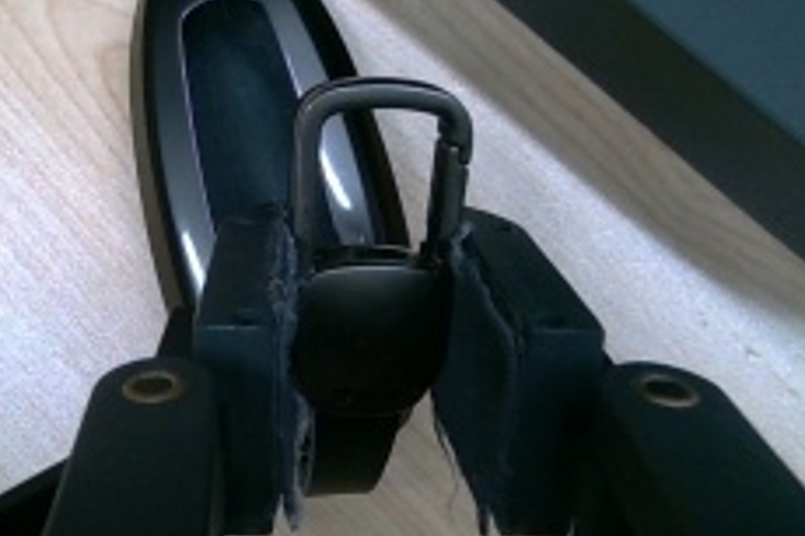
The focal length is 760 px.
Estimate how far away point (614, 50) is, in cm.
12.3
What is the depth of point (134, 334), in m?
0.137
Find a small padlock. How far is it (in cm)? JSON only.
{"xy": [372, 306], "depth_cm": 9.1}
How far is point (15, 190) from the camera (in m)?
0.141
